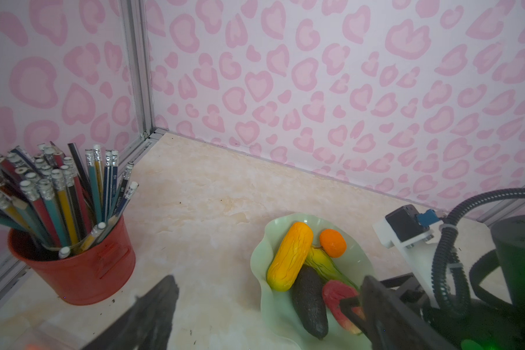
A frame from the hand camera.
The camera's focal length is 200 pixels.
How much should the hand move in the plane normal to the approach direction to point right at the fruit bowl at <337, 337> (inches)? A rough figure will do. 4 inches to the right and 10 inches down
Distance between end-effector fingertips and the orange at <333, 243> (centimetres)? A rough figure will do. 30 centimetres
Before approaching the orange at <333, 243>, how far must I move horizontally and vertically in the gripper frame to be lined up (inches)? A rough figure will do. 5 inches to the right and 7 inches down
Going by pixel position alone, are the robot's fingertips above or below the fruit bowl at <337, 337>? above
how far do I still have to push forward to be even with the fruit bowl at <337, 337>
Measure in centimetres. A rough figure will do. 10 centimetres
